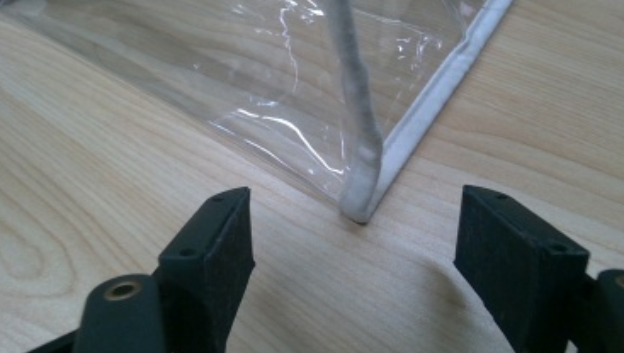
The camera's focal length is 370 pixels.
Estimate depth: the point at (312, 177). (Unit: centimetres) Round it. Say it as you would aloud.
Fourteen centimetres
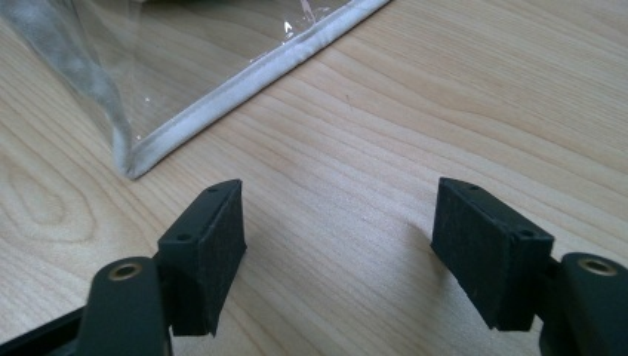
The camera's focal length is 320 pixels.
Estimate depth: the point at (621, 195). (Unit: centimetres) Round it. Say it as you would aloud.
Twelve centimetres
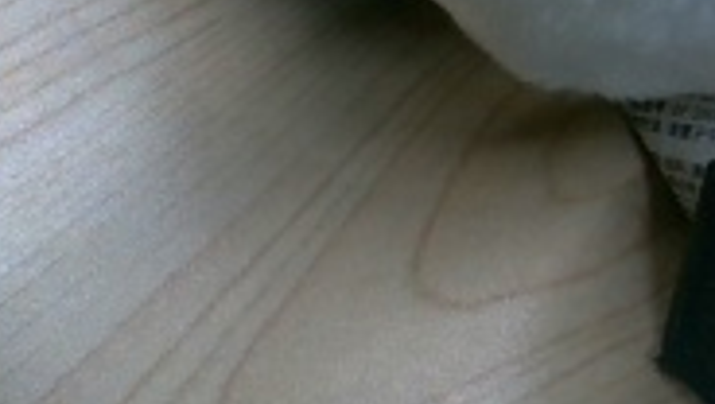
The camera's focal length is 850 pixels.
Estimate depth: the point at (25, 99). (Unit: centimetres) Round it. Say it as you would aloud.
Ten centimetres
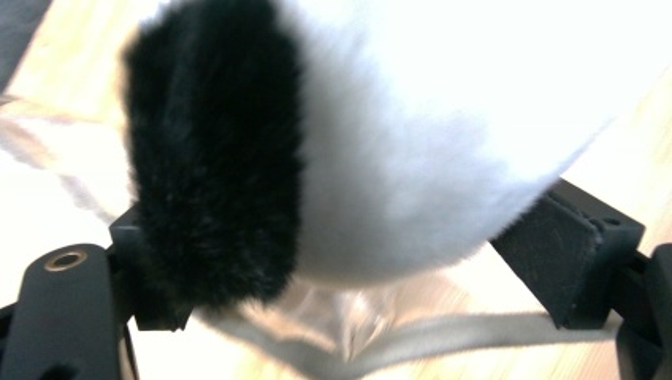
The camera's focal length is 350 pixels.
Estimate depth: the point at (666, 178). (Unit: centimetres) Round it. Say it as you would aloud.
Twenty-four centimetres
